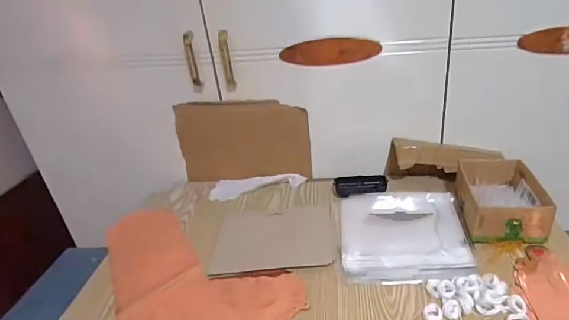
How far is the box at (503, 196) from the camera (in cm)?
71.5
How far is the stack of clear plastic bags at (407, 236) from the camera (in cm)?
68.7
